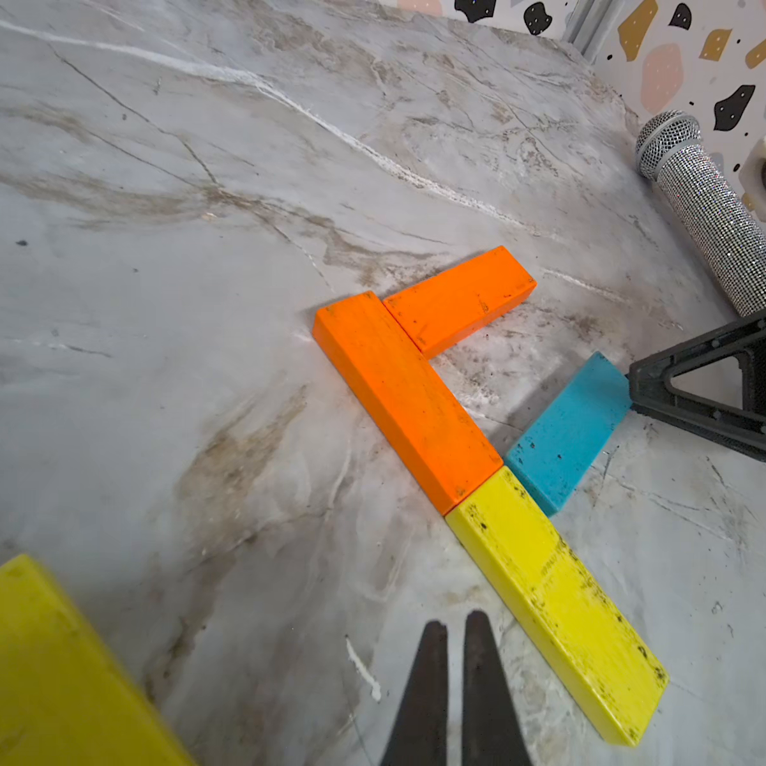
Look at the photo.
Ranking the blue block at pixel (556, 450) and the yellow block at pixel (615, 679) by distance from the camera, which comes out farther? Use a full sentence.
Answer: Of the blue block at pixel (556, 450) and the yellow block at pixel (615, 679), the one farther from the camera is the blue block.
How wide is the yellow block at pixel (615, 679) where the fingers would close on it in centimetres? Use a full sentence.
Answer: From the image, the width of the yellow block at pixel (615, 679) is estimated at 3.1 cm.
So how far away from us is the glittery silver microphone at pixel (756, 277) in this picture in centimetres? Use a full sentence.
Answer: The distance from the camera to the glittery silver microphone at pixel (756, 277) comes out to 30.9 cm.
